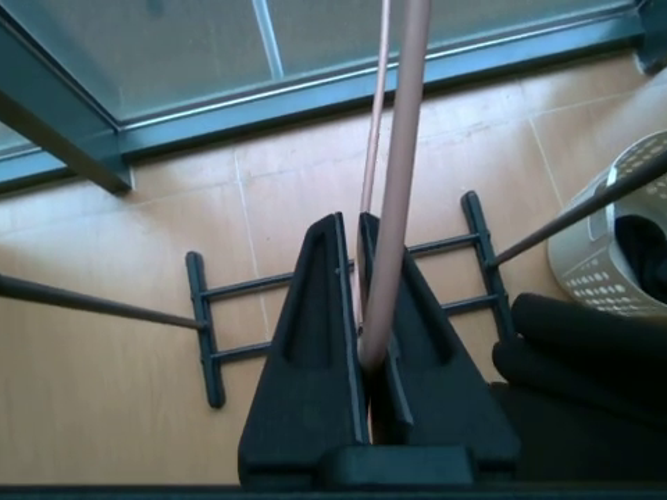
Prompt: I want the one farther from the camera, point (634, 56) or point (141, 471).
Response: point (634, 56)

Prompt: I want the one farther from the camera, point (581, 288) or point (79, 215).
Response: point (79, 215)

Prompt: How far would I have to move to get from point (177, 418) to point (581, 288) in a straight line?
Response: about 99.5cm

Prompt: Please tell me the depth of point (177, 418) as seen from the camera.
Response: about 109.1cm

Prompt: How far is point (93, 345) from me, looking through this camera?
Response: about 113.5cm

